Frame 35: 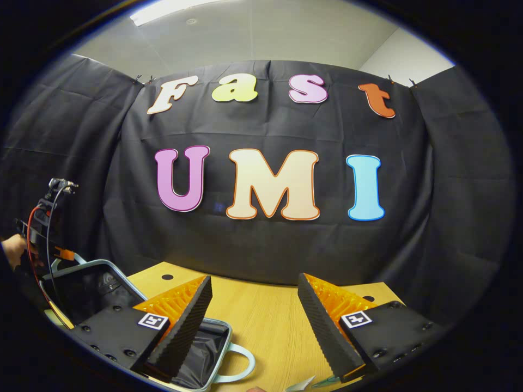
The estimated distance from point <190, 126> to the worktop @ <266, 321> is 0.960 m.
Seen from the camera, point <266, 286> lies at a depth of 0.673 m.
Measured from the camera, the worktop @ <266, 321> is 0.431 m away.
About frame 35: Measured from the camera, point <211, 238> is 0.682 m away.
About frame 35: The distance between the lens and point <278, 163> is 0.681 m.
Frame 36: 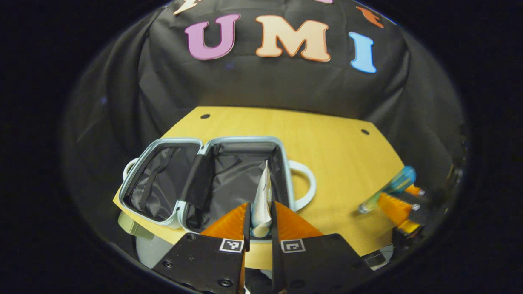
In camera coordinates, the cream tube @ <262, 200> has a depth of 0.120 m.
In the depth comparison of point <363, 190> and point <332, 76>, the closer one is point <363, 190>.
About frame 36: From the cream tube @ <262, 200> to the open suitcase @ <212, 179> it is 0.262 m.
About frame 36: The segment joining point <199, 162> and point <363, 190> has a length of 0.474 m.
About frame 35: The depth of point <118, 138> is 0.736 m.
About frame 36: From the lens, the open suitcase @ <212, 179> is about 0.342 m away.
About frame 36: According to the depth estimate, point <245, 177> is 0.353 m from the camera.
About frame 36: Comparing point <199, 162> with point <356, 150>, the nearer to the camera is point <199, 162>.
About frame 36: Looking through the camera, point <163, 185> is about 0.276 m away.
